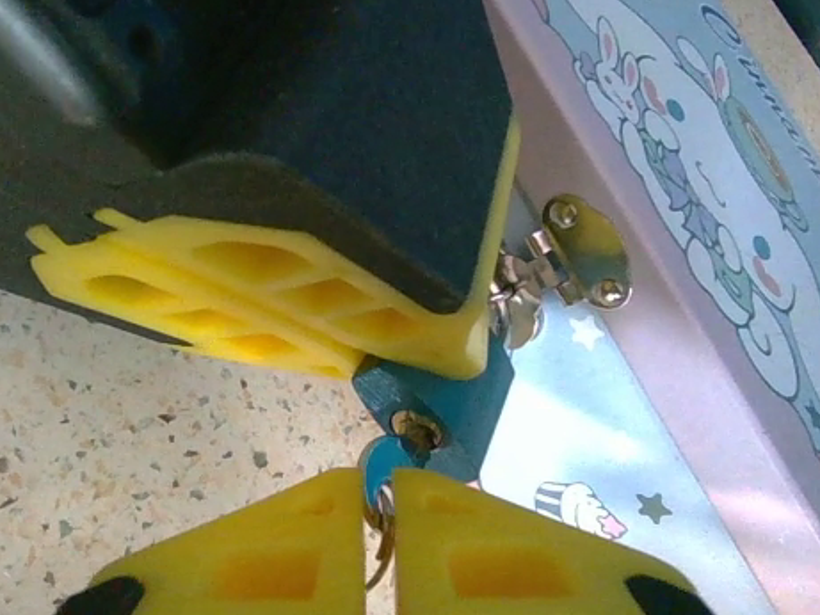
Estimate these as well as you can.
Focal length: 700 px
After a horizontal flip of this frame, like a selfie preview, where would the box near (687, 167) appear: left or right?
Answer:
Left
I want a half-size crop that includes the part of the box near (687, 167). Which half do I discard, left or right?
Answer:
Left
